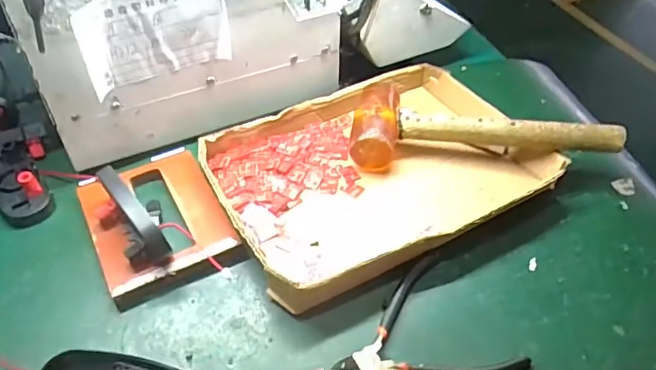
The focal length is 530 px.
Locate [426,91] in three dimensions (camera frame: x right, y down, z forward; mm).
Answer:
(126, -119, 677)

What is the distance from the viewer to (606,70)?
177.7cm

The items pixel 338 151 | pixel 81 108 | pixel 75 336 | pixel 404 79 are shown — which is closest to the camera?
pixel 75 336

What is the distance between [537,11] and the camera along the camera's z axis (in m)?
2.368

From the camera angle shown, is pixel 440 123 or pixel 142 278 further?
pixel 440 123

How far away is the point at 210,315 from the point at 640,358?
35.4 centimetres

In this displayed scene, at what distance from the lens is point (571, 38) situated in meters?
1.998

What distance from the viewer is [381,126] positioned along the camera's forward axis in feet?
1.836

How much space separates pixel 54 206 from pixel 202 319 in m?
0.210

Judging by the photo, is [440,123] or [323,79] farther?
[323,79]

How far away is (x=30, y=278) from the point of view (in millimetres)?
485

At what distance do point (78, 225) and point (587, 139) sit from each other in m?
0.514

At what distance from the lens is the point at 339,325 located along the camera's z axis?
1.484 feet

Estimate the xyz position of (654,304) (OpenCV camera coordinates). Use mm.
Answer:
(284, 104, 462)

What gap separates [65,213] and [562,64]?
5.773ft

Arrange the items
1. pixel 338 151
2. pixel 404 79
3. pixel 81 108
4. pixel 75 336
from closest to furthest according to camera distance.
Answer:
pixel 75 336
pixel 81 108
pixel 338 151
pixel 404 79

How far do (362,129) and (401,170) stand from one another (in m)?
0.064

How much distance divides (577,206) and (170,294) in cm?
41.0

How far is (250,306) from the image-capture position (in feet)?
1.530

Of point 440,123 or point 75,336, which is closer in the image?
point 75,336

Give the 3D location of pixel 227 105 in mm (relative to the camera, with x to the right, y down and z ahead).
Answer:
(-114, -89, 602)

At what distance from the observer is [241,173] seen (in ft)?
1.818

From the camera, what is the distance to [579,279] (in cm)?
48.5
